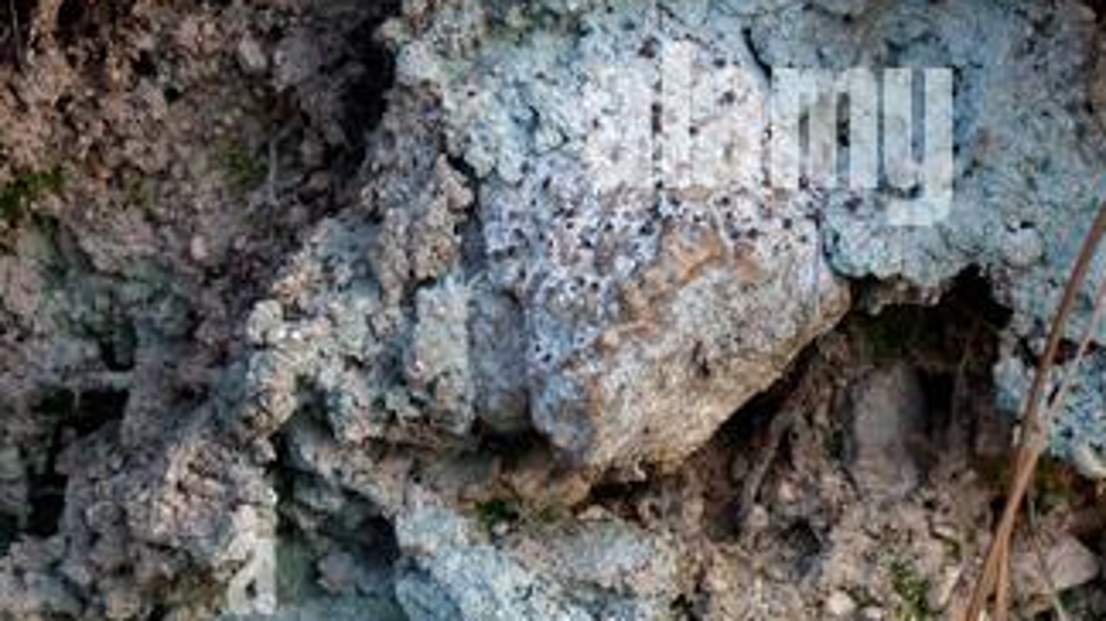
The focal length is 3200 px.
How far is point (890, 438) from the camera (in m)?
0.619
